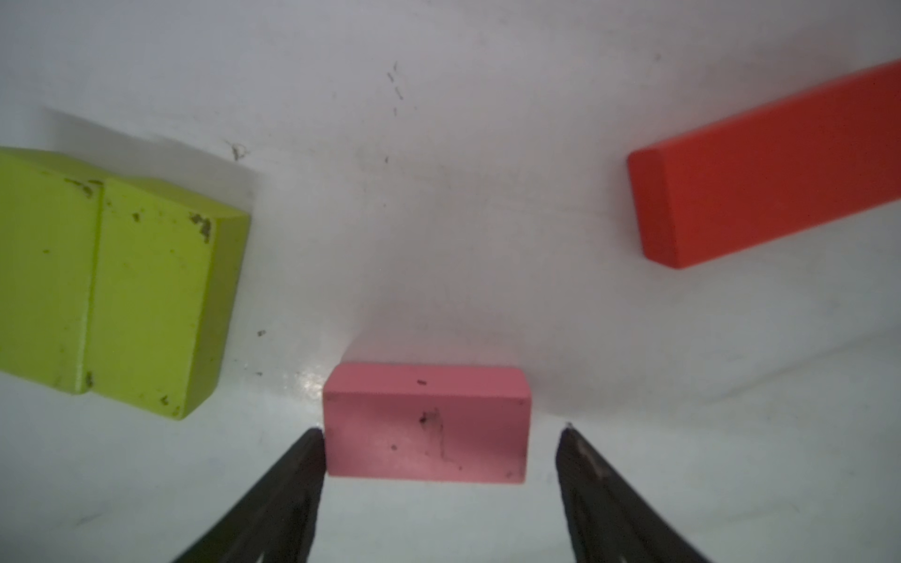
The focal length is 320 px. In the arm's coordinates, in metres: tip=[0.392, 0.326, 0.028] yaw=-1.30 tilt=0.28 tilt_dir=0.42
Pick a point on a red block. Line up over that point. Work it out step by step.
Red block: pixel (770, 170)
Spot straight below the gripper: (436, 446)
Gap right in the picture: about 0.080 m
Gap up in the picture: about 0.074 m
Picture right, in the arm's axes = (cos(yaw), sin(yaw)) = (cos(-1.30), sin(-1.30)) = (0.267, -0.964)
Picture up, in the arm's axes = (-sin(yaw), cos(yaw)) = (0.964, 0.267)
Move = gap right * picture right + gap up * picture up = 0.080 * (0.267, -0.964) + 0.074 * (0.964, 0.267) = (0.093, -0.057) m
Target = tip + move = (0.392, 0.326) + (0.093, -0.057) = (0.485, 0.269) m
Length of the move = sqrt(0.093^2 + (-0.057)^2) = 0.109 m
Already lined up (within 0.02 m)? 0.109 >= 0.02, so no
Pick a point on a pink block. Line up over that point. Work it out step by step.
Pink block: pixel (425, 423)
Spot straight below the gripper: (436, 446)
Gap right in the picture: about -0.003 m
Gap up in the picture: about 0.011 m
Picture right, in the arm's axes = (cos(yaw), sin(yaw)) = (cos(-1.30), sin(-1.30)) = (0.267, -0.964)
Picture up, in the arm's axes = (-sin(yaw), cos(yaw)) = (0.964, 0.267)
Move = gap right * picture right + gap up * picture up = -0.003 * (0.267, -0.964) + 0.011 * (0.964, 0.267) = (0.010, 0.006) m
Target = tip + move = (0.392, 0.326) + (0.010, 0.006) = (0.402, 0.332) m
Length of the move = sqrt(0.010^2 + 0.006^2) = 0.012 m
Already lined up (within 0.02 m)? 0.012 < 0.02, so yes
